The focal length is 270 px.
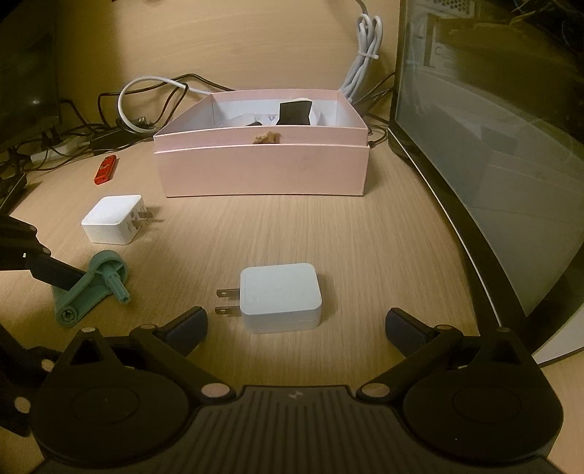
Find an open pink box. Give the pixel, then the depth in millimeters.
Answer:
(263, 168), 236 millimeters

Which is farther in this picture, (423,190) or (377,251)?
(423,190)

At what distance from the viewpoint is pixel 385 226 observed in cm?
22.1

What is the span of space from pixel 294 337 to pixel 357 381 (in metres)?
0.043

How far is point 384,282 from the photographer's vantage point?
17.7 cm

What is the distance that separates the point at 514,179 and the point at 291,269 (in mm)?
146

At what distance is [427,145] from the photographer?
24.0cm

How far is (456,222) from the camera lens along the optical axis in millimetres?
186

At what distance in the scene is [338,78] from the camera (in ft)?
1.255

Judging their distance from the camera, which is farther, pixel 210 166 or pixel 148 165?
pixel 148 165

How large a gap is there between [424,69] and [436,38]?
0.145ft

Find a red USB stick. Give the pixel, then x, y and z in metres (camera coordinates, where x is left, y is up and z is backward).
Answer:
(106,170), at (0.265, 0.108, -0.306)

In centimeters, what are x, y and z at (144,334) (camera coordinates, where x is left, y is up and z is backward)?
(5.1, -2.9, -7.9)

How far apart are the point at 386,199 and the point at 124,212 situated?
241mm

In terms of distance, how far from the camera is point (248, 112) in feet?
1.221

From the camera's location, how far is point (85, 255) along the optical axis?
19.6 centimetres

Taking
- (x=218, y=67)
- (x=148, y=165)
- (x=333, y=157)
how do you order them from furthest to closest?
1. (x=218, y=67)
2. (x=148, y=165)
3. (x=333, y=157)

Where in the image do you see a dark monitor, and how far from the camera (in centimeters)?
[489,120], 13.7 centimeters

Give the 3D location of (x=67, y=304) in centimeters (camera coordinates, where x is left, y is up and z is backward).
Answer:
(15.2, -3.8, -13.3)

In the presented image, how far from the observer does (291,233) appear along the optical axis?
0.215 m

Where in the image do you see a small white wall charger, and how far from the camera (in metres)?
(279, 297), 0.143 metres
